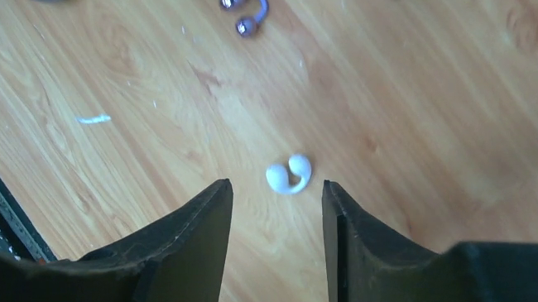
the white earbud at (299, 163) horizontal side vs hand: right
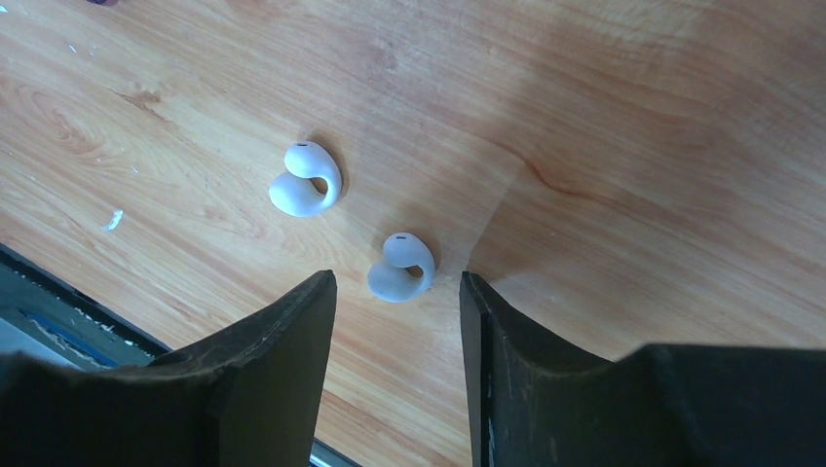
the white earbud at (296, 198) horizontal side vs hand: left
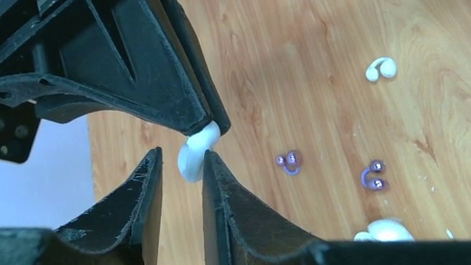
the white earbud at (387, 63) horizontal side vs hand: right
